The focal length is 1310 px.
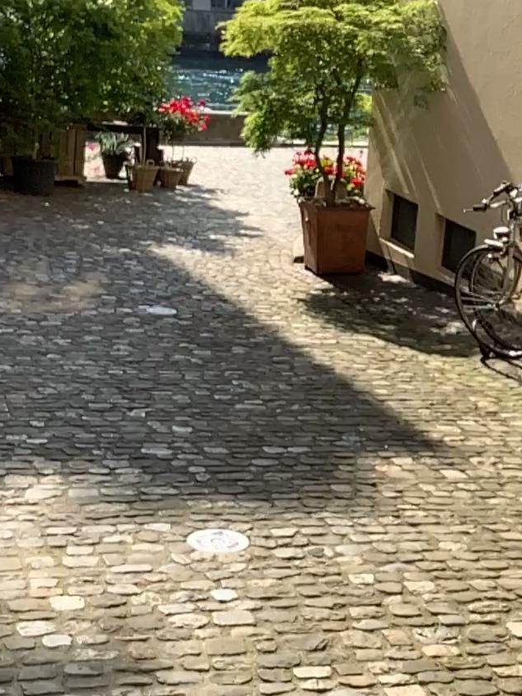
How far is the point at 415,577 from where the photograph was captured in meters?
3.87

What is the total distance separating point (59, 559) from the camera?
152 inches

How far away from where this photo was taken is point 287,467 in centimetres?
495

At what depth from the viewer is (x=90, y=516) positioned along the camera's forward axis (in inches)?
167

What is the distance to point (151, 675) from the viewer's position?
315cm

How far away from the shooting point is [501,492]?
4701mm
